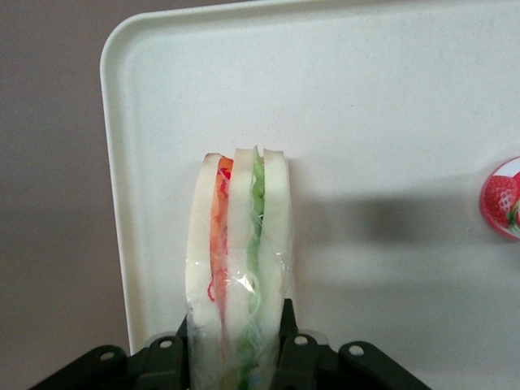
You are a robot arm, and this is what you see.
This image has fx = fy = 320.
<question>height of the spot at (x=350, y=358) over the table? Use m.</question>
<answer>0.114 metres.</answer>
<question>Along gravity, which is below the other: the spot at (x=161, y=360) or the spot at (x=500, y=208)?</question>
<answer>The spot at (x=500, y=208).</answer>
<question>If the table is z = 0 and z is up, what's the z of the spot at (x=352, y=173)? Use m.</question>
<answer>0.000 metres.</answer>
